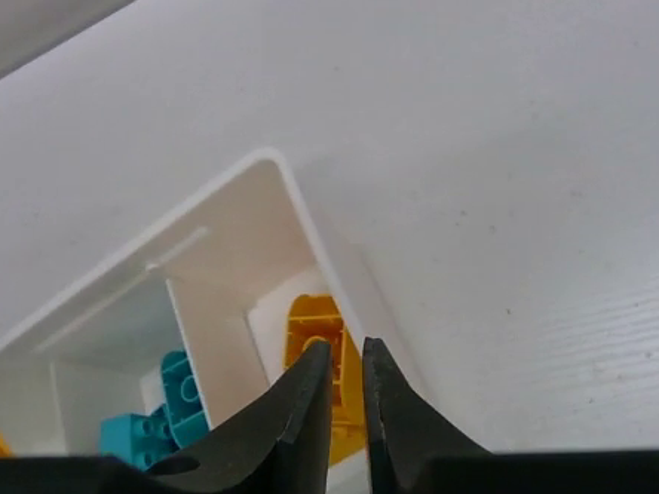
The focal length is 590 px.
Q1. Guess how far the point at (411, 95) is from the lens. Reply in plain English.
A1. From the lens, the point at (411, 95) is about 0.346 metres away.

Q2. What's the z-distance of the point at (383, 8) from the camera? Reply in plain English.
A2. Measured from the camera, the point at (383, 8) is 0.381 metres away.

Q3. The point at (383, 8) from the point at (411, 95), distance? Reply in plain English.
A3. The actual distance between the point at (383, 8) and the point at (411, 95) is close to 0.074 metres.

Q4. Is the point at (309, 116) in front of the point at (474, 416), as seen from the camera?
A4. No

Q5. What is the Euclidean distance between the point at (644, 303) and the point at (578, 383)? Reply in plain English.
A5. Measured in 3D, the distance from the point at (644, 303) to the point at (578, 383) is 0.046 metres.

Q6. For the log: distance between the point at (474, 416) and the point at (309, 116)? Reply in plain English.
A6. The vector from the point at (474, 416) to the point at (309, 116) has a length of 0.212 metres.

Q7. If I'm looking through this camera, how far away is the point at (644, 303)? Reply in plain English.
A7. From where the picture was taken, the point at (644, 303) is about 0.248 metres away.

